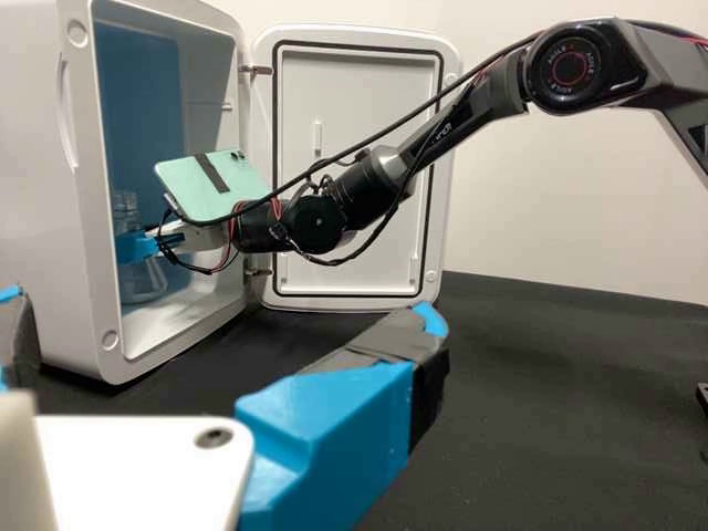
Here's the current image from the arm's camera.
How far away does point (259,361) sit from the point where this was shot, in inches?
Looks like 21.2 inches.
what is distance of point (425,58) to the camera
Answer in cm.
It's about 60.1 centimeters away.
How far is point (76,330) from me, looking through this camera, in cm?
Close to 43.9 centimeters.
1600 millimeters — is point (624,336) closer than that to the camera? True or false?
true
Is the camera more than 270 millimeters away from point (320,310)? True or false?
true
